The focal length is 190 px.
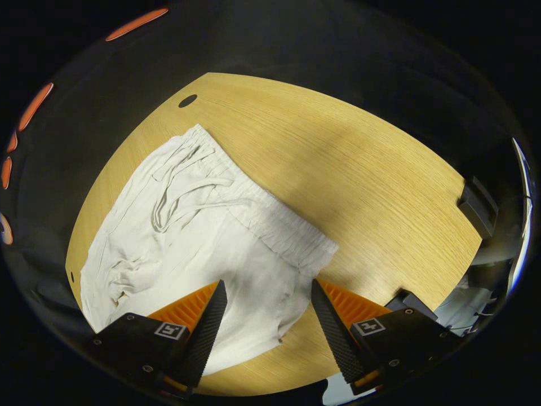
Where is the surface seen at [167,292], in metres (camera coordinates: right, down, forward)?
(-0.122, 0.121, 0.164)

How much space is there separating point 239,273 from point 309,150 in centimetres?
17.5

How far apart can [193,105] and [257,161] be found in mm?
259

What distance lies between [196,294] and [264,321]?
7.6 centimetres

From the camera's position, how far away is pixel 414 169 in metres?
0.169

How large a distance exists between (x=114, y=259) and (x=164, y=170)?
0.197 m

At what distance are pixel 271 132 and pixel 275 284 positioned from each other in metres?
0.210

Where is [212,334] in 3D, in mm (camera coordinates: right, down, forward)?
(-37, 98, 83)

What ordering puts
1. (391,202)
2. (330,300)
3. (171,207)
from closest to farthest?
(330,300), (391,202), (171,207)

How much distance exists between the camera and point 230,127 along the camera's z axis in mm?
252

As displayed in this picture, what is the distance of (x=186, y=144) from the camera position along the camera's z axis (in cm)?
24.1

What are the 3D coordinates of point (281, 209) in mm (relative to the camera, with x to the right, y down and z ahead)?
(11, 7, 172)

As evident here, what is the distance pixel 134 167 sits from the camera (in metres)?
0.287

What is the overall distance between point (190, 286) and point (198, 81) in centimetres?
55.1

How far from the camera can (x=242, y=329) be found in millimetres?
136

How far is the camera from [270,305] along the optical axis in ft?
0.466

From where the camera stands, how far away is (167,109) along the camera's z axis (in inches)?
13.57

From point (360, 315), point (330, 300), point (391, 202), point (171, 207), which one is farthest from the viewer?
point (171, 207)

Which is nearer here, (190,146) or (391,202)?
(391,202)

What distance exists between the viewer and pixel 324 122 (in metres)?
0.220

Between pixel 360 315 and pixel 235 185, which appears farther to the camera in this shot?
pixel 235 185

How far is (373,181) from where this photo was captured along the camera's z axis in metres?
0.178

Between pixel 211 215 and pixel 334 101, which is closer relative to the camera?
pixel 211 215
